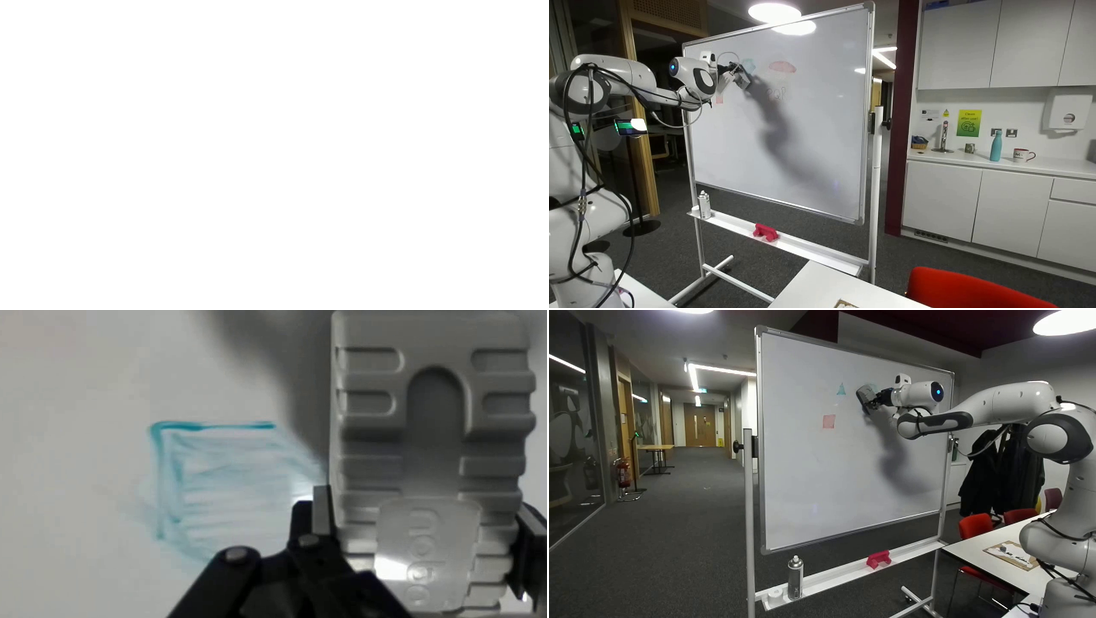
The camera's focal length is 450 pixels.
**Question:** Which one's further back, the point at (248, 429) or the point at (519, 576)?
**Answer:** the point at (248, 429)

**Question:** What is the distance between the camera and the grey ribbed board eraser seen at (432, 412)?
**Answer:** about 5 inches

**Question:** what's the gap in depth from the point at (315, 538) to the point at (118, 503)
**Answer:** about 3 inches

